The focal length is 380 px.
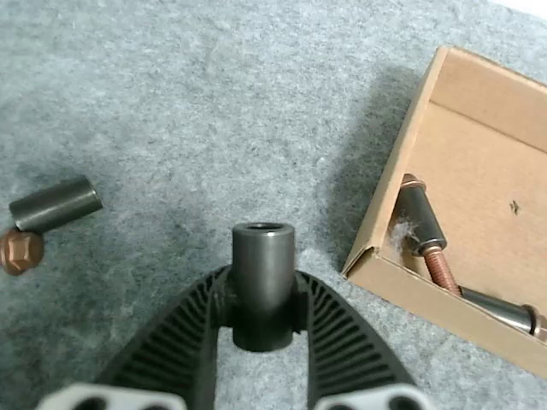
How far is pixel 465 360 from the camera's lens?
0.179 metres

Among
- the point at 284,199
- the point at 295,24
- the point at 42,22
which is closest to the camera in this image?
the point at 284,199

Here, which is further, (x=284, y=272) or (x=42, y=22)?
(x=42, y=22)

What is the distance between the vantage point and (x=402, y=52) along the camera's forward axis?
0.289m

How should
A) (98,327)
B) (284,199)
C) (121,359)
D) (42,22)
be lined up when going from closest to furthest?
(121,359) < (98,327) < (284,199) < (42,22)

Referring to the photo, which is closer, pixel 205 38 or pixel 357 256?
pixel 357 256

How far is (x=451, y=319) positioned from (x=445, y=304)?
1.4cm

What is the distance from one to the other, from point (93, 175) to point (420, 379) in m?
0.181

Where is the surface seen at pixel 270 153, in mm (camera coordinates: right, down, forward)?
(-7, -30, 218)

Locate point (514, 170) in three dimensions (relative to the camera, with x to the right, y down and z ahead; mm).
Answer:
(146, -22, 244)

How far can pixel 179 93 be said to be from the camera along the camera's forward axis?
22.8 centimetres

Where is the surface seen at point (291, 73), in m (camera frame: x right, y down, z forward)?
(0.005, -0.087, 0.255)

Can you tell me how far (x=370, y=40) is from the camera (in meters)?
0.288

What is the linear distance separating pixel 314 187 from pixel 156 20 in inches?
6.19

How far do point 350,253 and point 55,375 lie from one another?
13.4cm

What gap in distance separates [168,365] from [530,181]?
24.5 centimetres

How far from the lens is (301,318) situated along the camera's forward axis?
109 mm

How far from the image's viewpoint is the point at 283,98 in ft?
0.793

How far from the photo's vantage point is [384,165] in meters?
0.230

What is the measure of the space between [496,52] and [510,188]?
0.141 meters

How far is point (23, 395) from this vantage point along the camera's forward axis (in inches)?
5.59

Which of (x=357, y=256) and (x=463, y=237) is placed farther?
(x=463, y=237)

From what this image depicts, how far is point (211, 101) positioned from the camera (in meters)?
0.230
